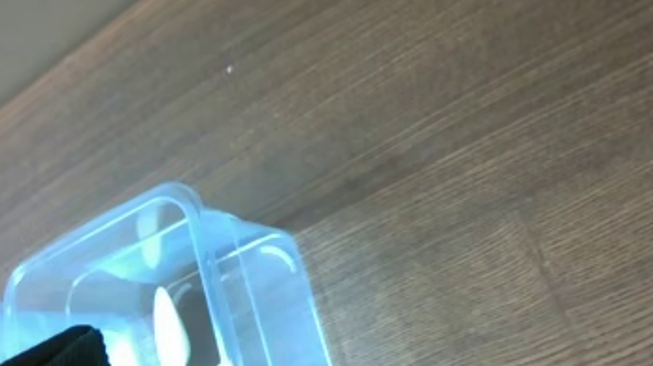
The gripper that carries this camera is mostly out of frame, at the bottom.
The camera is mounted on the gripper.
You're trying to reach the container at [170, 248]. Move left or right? Easy: left.
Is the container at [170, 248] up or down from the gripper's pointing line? Move the gripper down.
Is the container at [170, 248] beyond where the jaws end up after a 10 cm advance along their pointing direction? Yep.
